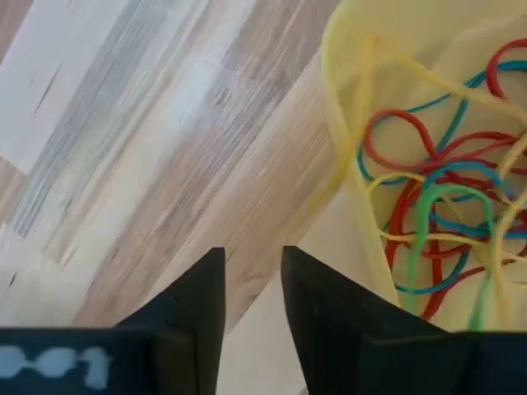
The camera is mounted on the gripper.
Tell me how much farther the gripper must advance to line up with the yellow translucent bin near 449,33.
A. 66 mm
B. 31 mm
A. 66 mm

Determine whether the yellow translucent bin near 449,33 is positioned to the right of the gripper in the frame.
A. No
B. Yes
B. Yes

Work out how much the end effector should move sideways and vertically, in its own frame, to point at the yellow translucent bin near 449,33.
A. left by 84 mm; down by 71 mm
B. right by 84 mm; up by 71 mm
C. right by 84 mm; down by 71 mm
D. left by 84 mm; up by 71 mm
B. right by 84 mm; up by 71 mm

